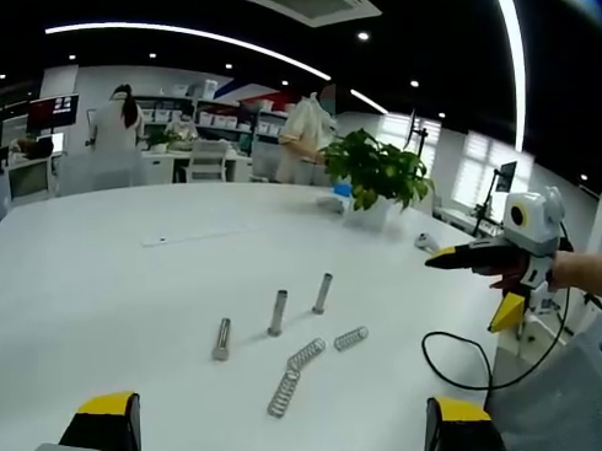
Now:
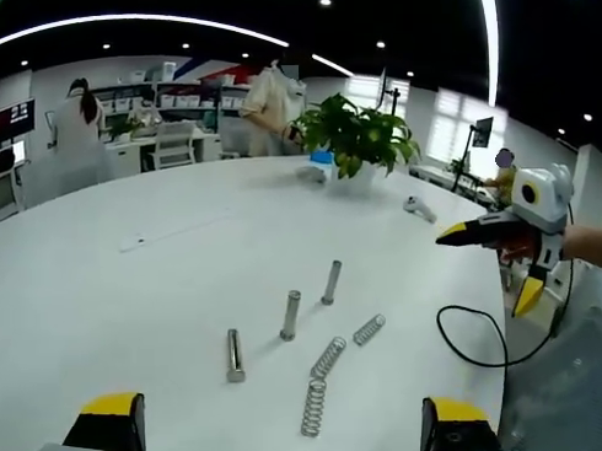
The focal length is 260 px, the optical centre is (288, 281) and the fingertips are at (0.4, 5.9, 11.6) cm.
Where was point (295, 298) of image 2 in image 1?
[282, 295]
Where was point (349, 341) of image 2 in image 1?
[329, 344]
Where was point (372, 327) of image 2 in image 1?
[354, 337]
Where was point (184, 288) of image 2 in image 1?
[192, 282]
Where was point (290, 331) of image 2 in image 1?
[277, 328]
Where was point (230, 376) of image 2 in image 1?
[215, 354]
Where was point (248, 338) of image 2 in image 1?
[238, 330]
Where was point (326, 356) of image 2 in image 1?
[304, 352]
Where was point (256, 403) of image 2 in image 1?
[233, 382]
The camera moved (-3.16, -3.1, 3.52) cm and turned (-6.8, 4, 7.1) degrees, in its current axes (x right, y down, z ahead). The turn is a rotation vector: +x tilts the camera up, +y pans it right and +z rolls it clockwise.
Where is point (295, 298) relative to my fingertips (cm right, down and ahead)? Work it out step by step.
Match in image 1: (282, 295)
Lens distortion: small
With the camera's turn undone = (282, 295) rotated by (6.8, -4, -7.1) degrees = (264, 266)
Shift in y = 266 − 298 = -32 px
Pixels from centre = 266 − 281 = -15 px
Depth = (focal length × move down − pixels from centre × move ahead) ÷ shift = (260 × (-3.1) − (-15) × 3.52) ÷ (-32) = (-806 − (-52.8)) ÷ (-32) = -753.2 ÷ (-32) = 23.5 cm
Right of the camera = (x − centre x) × depth ÷ focal length = (295 − 288) × 23.5 ÷ 260 = 0.6 cm
Down from the camera = (y − centre y) × depth ÷ focal length = (298 − 281) × 23.5 ÷ 260 = 1.5 cm
Offset = (right, down, depth) − fingertips = (0.6, 1.5, 23.5) − (0.4, 5.9, 11.6) = (0.2, -4.4, 11.9) cm
Between the fingers? no
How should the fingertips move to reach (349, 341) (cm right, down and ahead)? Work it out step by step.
Match in image 1: (329, 344)
Lens distortion: small
With the camera's turn undone = (329, 344) rotated by (6.8, -4, -7.1) degrees = (315, 308)
Shift in x = 315 − 349 = -34 px
Pixels from centre = 315 − 288 = 27 px
Depth = (focal length × move right − pixels from centre × move ahead) ÷ shift = (260 × (-3.16) − 27 × 3.52) ÷ (-34) = (-821.6 − 95.04) ÷ (-34) = -916.64 ÷ (-34) = 27.0 cm
Right of the camera ≈ 6.6 cm
Down from the camera ≈ 6.5 cm
Offset = (right, down, depth) − fingertips = (6.6, 6.5, 27.0) − (0.4, 5.9, 11.6) = (6.2, 0.6, 15.4) cm
Between the fingers? no
